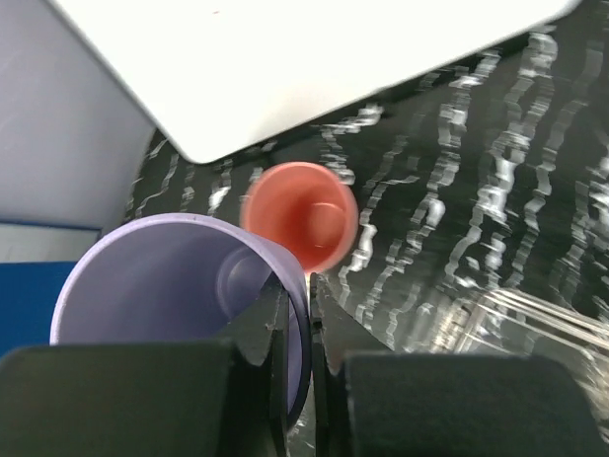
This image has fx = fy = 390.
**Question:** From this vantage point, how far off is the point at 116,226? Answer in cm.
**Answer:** 47.8 centimeters

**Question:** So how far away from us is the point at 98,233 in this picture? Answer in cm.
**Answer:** 47.7 centimeters

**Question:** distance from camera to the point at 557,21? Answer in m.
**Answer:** 0.384 meters

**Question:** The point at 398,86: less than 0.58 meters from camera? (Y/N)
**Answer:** Y

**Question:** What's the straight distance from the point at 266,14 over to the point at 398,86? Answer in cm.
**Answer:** 16.3 centimeters

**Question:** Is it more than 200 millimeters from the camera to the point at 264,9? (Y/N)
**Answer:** Y

